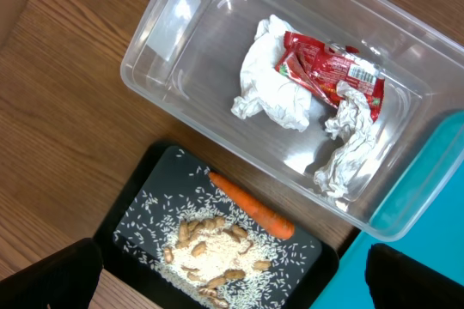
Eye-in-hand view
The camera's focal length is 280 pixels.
- fingertips—the red wrapper at [316, 63] distance?
Options: 0.131 m | 0.269 m | 1.143 m | 0.555 m
- 0.269 m
- sideways move needed to align with the carrot at [274, 223]?
Options: right by 0.049 m | left by 0.049 m
- right by 0.049 m
- tool tip to the black tray at [167, 158], distance please
Options: 0.198 m | 0.091 m | 0.293 m | 0.134 m
- 0.293 m
